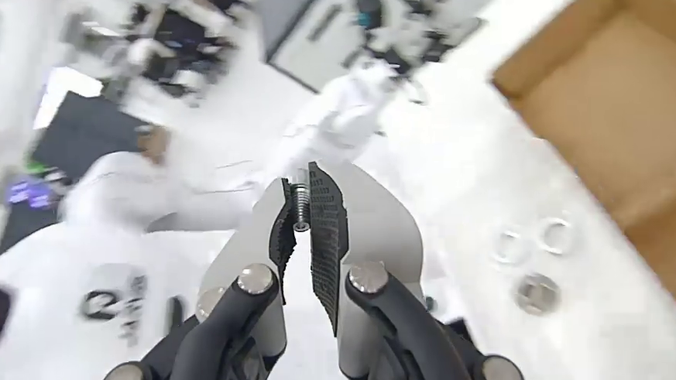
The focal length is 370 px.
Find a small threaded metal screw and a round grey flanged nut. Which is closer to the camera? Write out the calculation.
Small threaded metal screw: at (299, 202), depth ≈ 12.8 cm
Round grey flanged nut: at (537, 291), depth ≈ 48.7 cm
Depths: 12.8 < 48.7
Closer to the camera: small threaded metal screw
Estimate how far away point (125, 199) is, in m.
0.502
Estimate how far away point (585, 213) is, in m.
0.492
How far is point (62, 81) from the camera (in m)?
5.314
